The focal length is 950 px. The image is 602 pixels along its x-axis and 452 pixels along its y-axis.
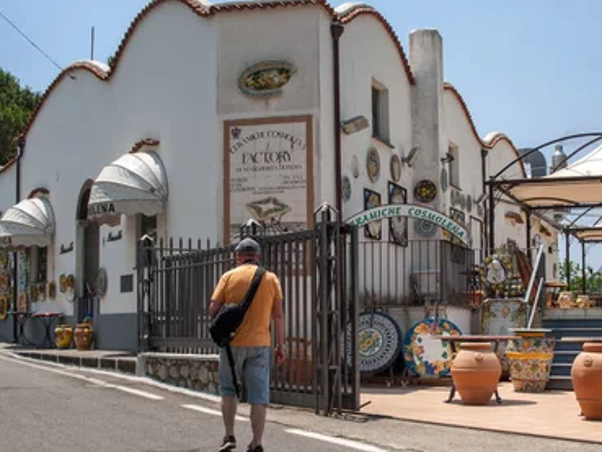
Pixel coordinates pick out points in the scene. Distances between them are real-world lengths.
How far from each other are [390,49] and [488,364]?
9.38 meters

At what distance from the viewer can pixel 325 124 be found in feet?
52.5

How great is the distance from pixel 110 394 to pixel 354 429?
3.40m

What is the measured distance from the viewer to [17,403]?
9.99 meters

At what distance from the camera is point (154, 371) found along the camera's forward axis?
13.0m

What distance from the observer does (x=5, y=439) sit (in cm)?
787

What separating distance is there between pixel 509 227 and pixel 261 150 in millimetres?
14884

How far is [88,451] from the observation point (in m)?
7.43

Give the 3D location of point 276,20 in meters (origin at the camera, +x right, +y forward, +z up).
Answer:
(-0.41, 16.27, 3.52)

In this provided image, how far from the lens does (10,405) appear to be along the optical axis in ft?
32.3

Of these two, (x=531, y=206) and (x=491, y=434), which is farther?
(x=531, y=206)

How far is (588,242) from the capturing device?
31.8m

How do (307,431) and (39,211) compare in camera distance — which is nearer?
(307,431)

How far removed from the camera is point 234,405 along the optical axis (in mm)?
7572

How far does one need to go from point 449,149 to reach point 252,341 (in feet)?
54.7

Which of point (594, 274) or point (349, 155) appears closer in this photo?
point (349, 155)

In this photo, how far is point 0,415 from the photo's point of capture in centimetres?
917

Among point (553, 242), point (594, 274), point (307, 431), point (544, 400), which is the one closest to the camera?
point (307, 431)

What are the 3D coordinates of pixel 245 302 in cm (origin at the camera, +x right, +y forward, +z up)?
(-44, 762, -61)

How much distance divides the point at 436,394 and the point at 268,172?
511 cm

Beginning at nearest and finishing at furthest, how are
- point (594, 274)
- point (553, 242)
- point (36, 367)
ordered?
point (36, 367) < point (553, 242) < point (594, 274)

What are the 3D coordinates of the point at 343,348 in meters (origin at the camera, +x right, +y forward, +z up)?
(0.46, 10.25, -1.33)

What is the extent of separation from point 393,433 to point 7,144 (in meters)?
31.6
